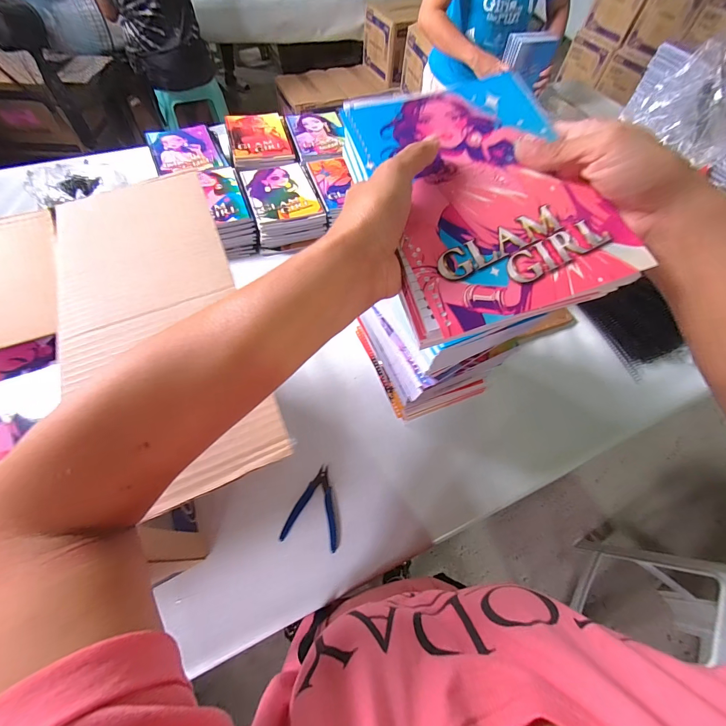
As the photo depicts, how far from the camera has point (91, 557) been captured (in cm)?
13.8

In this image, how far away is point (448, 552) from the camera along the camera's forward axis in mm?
1187

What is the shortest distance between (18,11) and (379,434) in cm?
159.8

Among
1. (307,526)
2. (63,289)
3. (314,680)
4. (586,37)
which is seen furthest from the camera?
(586,37)

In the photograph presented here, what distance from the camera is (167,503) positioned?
0.239 m

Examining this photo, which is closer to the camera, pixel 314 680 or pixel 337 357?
pixel 314 680

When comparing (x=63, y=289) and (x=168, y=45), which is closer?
(x=63, y=289)

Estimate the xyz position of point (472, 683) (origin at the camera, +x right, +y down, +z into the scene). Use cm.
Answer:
(6.4, 18.7, 19.1)

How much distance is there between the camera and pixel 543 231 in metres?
0.217

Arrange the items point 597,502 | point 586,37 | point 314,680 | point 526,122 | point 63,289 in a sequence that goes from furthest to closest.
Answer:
point 586,37, point 597,502, point 63,289, point 526,122, point 314,680

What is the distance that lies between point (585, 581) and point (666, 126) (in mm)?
1267

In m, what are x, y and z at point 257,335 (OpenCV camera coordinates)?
(-0.054, -0.014, 0.167)

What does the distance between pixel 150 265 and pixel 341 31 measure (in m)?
2.241

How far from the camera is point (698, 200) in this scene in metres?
0.193

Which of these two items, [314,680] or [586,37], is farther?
[586,37]

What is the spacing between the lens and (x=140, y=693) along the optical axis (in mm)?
116

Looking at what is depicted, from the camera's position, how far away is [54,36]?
1068 millimetres

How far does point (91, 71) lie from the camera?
3.812ft

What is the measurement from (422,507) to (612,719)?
0.365 m

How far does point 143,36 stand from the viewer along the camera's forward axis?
1346mm

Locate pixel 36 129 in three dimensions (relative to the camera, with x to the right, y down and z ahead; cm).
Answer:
(-136.6, -97.7, 137.1)

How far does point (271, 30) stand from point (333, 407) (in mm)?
2163

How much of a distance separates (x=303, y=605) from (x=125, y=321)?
1.397 feet
